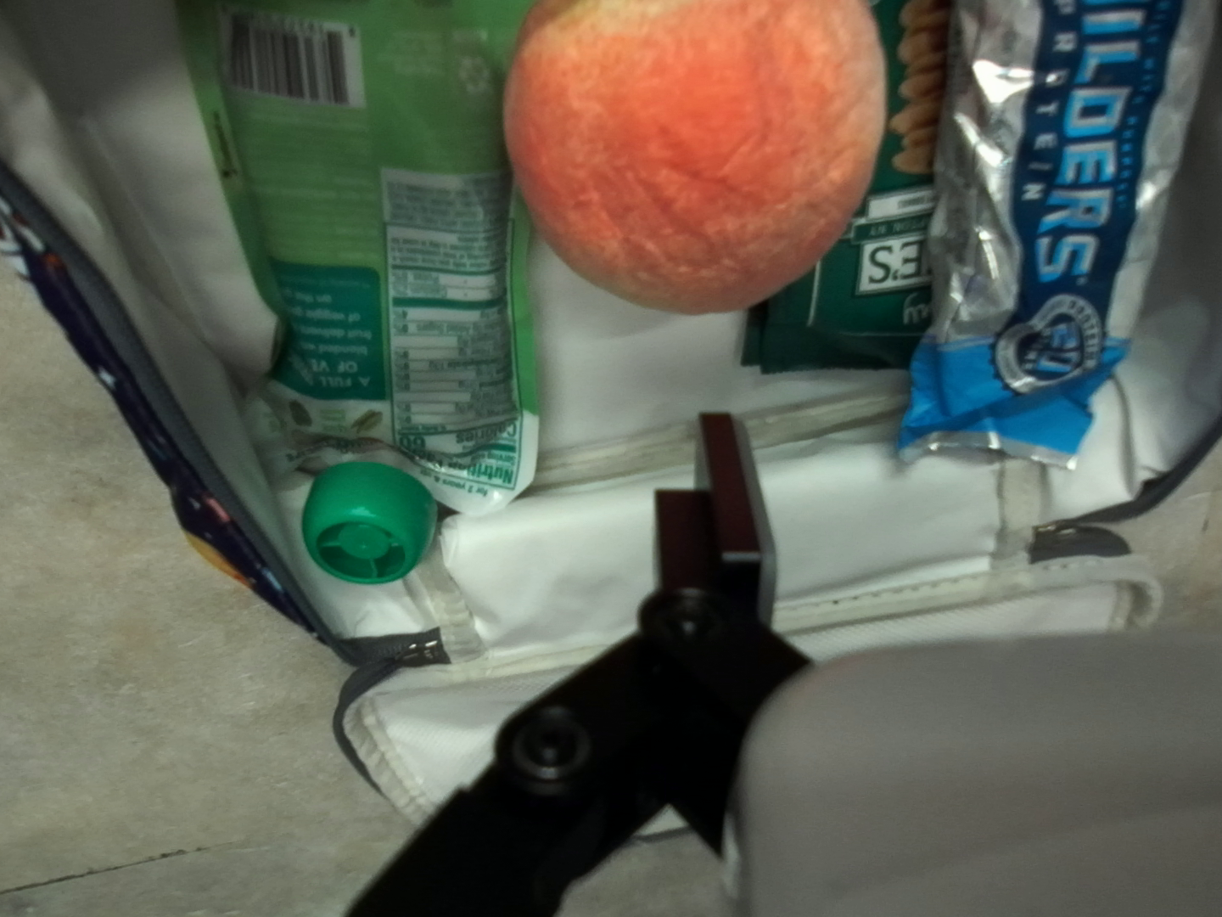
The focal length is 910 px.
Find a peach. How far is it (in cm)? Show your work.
Pixel: (695, 106)
Edge pixels: (510, 156), (874, 156)
Span in pixels = 874 − 510 = 364 px
Physical span ≈ 6.4 cm
Depth = focal length × physical span ÷ span in pixels = 910 × 6.4 ÷ 364 = 16.0 cm
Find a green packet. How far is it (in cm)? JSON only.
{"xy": [344, 84], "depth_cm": 18.2}
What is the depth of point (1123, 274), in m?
0.205
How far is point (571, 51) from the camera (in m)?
0.150
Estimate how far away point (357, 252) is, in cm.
20.5
